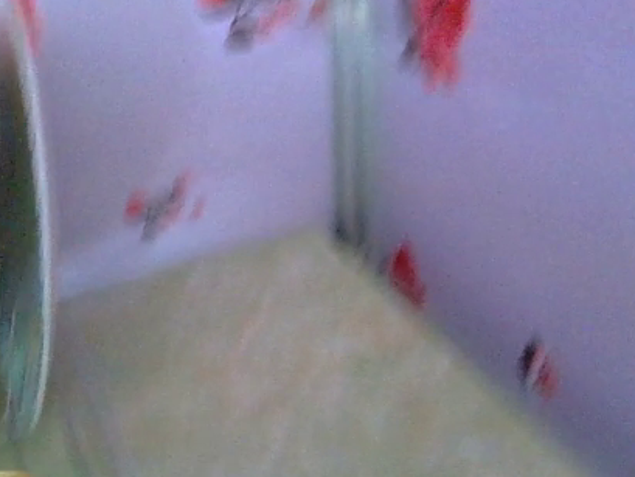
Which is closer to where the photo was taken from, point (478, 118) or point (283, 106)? When point (478, 118) and point (283, 106) are compared by distance to the camera, the closer is point (478, 118).
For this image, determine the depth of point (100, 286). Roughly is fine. Measured from the camera, point (100, 286) is 524 millimeters away.
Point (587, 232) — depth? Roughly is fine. The scene depth at point (587, 232) is 368 millimeters.
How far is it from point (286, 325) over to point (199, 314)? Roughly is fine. Point (286, 325) and point (199, 314) sit about 73 millimeters from each other.
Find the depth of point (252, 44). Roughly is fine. The range from the camera to point (252, 44) is 512 millimeters.
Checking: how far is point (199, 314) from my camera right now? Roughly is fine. From the lens, point (199, 314) is about 484 millimeters away.
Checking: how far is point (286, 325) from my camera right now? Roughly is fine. The estimated depth of point (286, 325) from the camera is 467 millimeters.
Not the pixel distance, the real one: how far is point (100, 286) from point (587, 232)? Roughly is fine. A string stretched from point (100, 286) to point (587, 232) would measure 390 millimeters.
